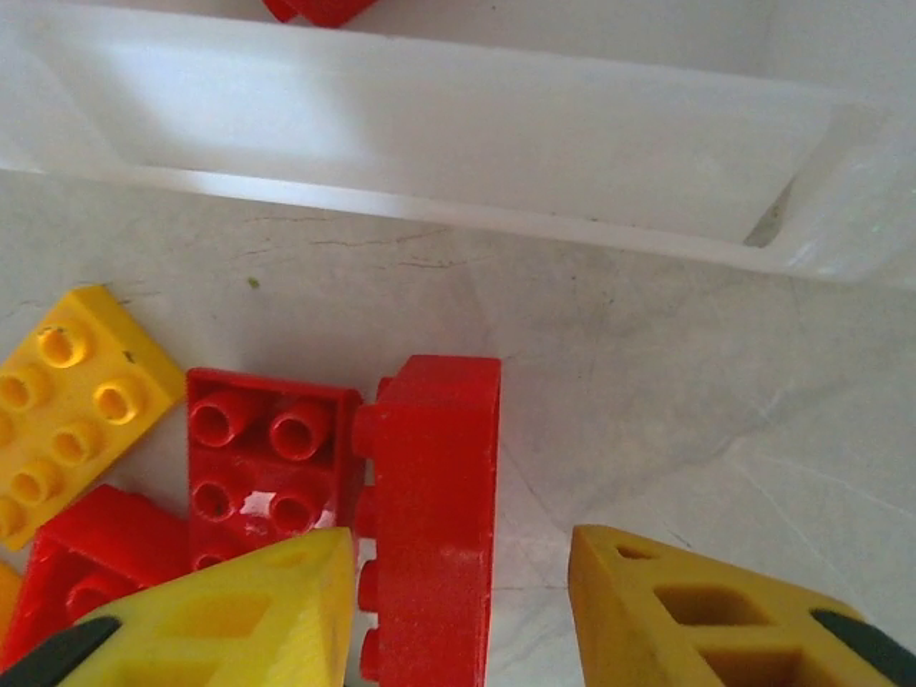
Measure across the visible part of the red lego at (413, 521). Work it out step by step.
Real size ~ 2.4 cm
Edges: (357, 519), (493, 525)
Size in pixels = sqrt((493 - 357)**2 + (525 - 519)**2) = 136 px
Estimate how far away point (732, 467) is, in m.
0.117
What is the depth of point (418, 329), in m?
0.118
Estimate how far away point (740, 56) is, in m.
0.096
